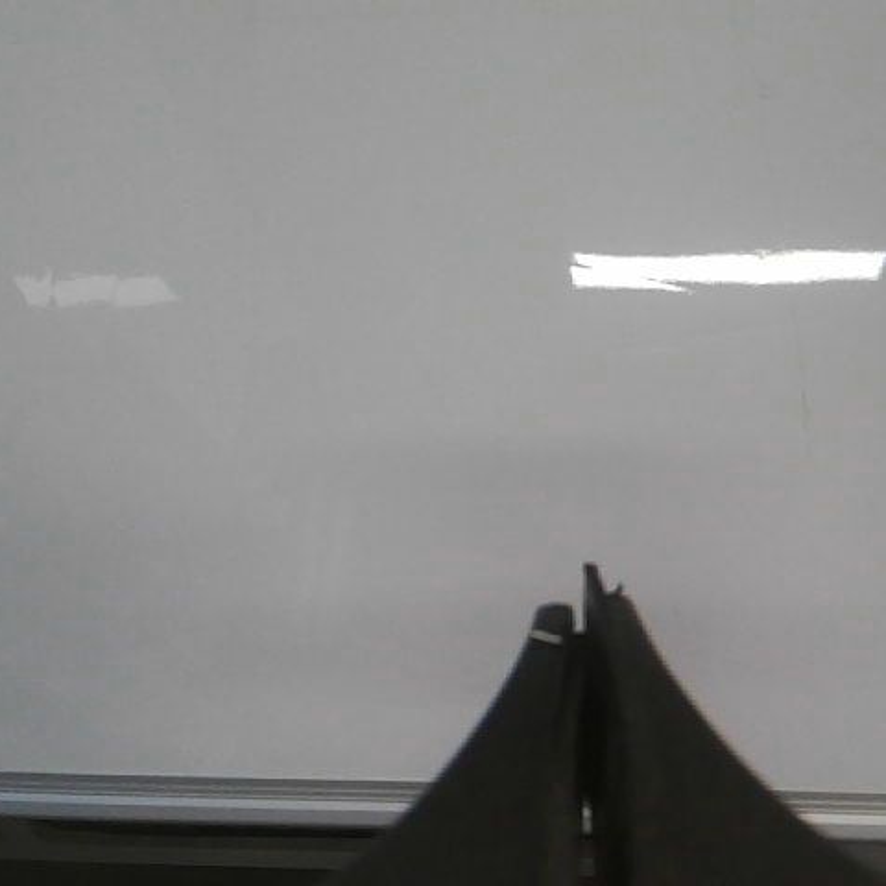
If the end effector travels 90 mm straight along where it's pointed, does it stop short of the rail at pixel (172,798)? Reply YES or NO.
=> YES
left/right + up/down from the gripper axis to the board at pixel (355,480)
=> left: 91 mm, then down: 79 mm
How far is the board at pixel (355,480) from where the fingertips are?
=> approximately 263 mm
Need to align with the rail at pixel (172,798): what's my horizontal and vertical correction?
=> left: 169 mm, then down: 207 mm
